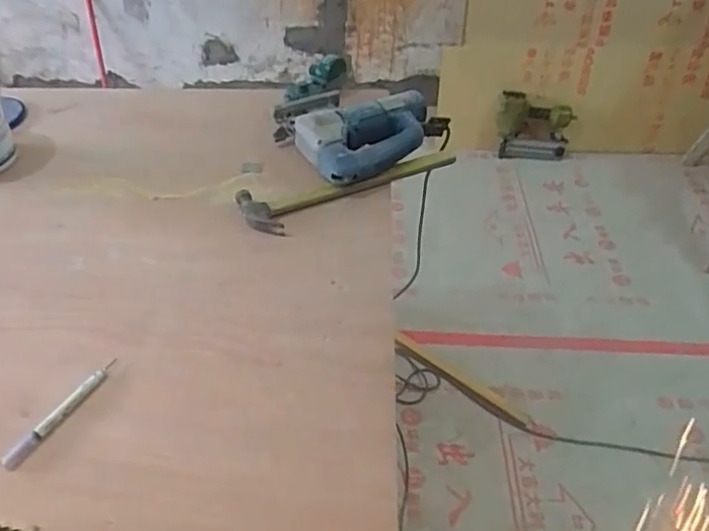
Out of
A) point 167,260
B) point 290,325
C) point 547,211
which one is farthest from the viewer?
point 547,211

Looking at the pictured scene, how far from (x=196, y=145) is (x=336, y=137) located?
0.261 meters

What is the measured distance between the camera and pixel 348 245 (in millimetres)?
859

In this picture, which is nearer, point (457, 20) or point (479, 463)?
point (479, 463)

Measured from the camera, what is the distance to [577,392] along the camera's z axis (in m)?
1.602

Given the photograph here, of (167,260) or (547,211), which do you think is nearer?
(167,260)

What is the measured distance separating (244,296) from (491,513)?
88.3cm

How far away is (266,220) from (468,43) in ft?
5.922

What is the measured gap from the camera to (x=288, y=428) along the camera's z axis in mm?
643

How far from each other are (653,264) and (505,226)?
1.540 feet

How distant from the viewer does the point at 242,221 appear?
2.912 ft

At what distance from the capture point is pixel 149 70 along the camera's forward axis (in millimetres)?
2267

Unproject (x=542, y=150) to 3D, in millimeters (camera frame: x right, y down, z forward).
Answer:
(731, -451, 2363)

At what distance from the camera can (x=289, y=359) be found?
71.9 cm

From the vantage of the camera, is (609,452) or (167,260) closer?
(167,260)

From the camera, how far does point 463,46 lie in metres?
2.364

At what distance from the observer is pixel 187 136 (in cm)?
103.4

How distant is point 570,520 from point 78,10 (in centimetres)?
216.7

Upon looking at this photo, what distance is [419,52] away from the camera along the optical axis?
244.9 cm

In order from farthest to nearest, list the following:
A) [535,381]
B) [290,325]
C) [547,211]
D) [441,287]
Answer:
[547,211]
[441,287]
[535,381]
[290,325]

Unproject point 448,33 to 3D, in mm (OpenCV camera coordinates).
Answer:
(372, -921, 2370)

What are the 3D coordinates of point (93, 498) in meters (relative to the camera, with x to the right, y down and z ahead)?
(-0.267, 0.238, 0.585)

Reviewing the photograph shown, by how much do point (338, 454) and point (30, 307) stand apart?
45.8 centimetres
